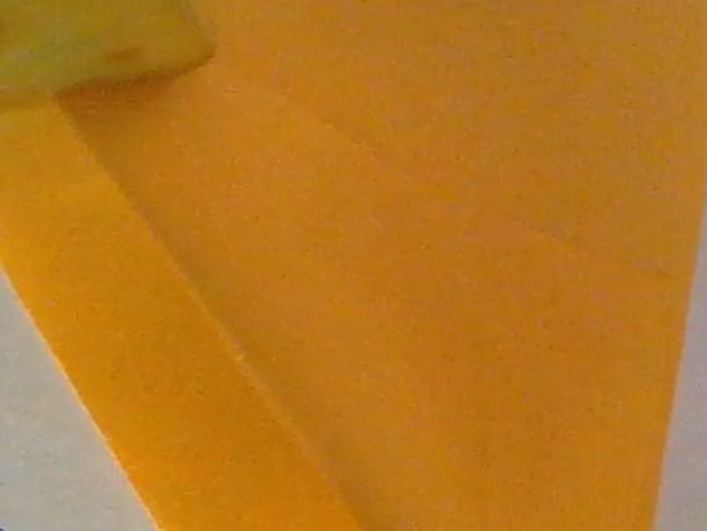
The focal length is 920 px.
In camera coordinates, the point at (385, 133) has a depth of 11.6 centimetres.
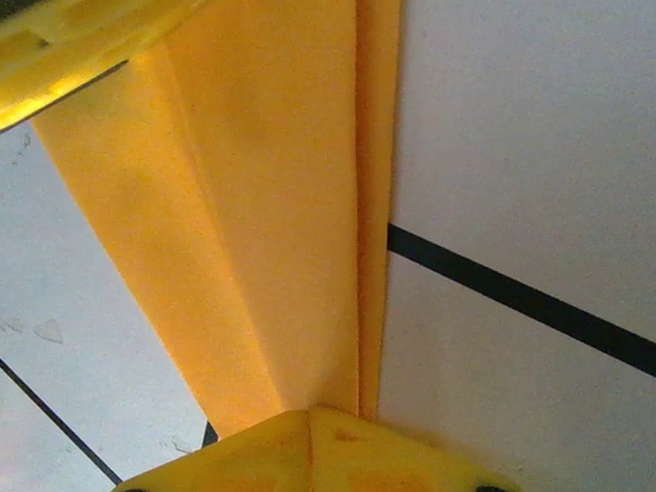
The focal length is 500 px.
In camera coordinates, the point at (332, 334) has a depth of 8.6 centimetres.
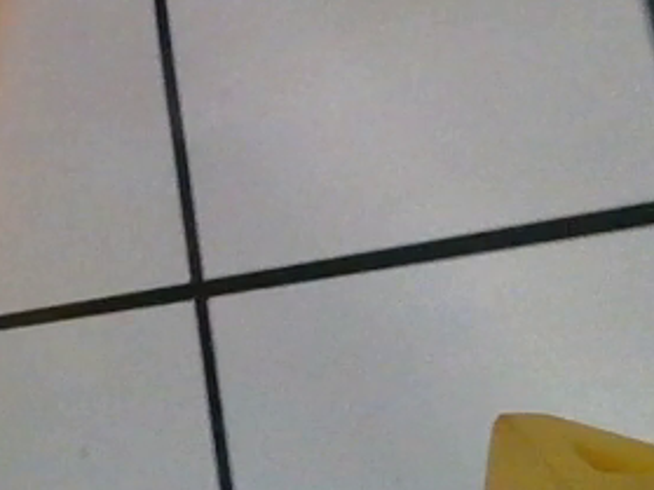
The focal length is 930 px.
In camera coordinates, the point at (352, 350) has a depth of 18.3 centimetres.
